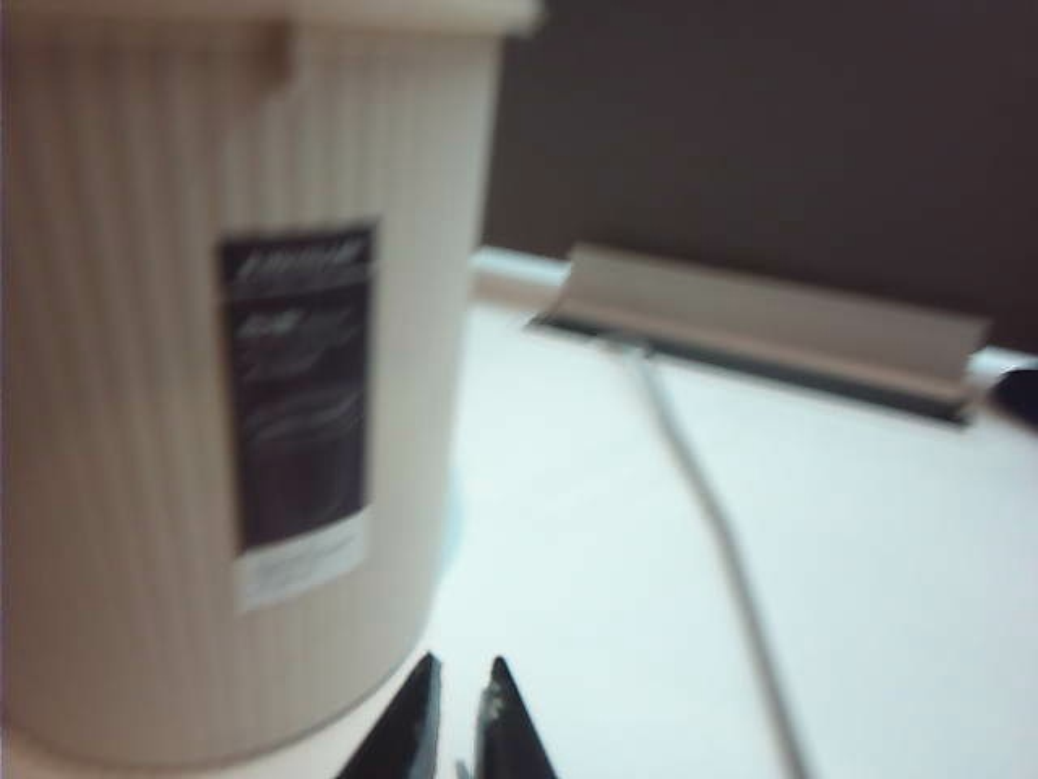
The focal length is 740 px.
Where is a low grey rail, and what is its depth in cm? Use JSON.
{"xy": [779, 325], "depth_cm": 67.7}
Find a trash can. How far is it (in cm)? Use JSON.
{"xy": [130, 408], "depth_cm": 19.4}
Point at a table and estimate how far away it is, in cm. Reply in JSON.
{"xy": [651, 568], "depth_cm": 38.3}
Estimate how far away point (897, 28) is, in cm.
59.0
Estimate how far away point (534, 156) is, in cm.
76.5
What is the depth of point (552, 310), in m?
0.715
